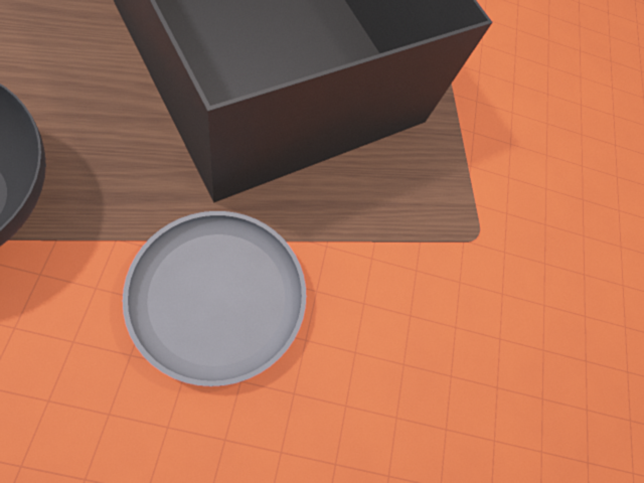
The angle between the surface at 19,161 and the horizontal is 38°.
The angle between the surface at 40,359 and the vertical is 90°.
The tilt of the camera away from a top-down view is 23°.
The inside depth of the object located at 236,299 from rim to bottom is 14 millimeters.
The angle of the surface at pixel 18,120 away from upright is 29°.
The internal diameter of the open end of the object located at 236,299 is 130 millimeters.
